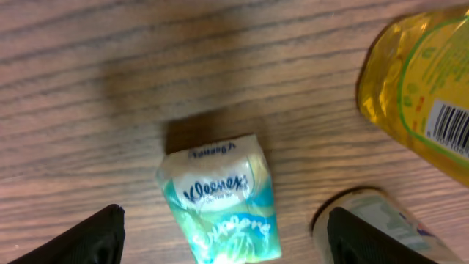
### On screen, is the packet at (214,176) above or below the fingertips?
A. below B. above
B

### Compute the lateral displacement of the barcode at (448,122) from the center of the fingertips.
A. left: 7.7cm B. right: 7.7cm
B

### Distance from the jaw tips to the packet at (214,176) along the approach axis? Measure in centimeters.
1.7cm

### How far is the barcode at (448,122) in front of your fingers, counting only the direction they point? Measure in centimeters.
0.6cm

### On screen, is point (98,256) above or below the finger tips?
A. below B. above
A

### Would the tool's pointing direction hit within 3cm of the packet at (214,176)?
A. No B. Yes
B

